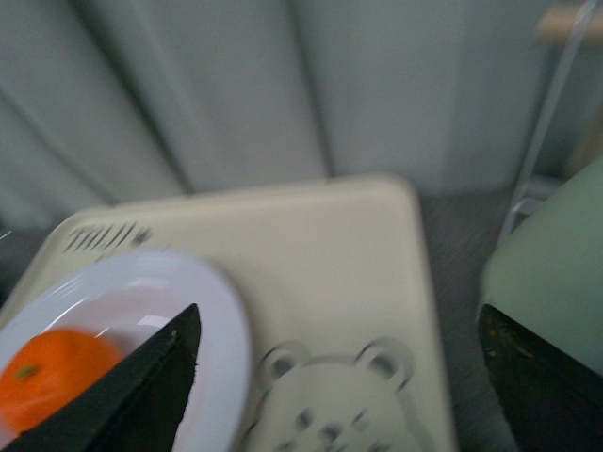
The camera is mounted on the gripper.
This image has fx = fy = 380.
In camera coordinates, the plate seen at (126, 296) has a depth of 32.3 cm.
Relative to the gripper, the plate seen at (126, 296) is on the left.
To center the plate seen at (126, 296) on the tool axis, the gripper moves 16.0 cm left and 14.1 cm down.
